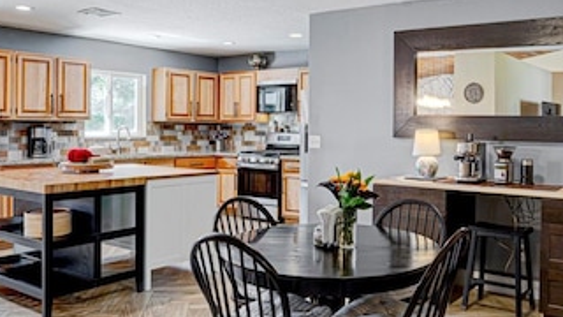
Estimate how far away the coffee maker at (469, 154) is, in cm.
421.1
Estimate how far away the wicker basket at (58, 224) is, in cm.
393.4
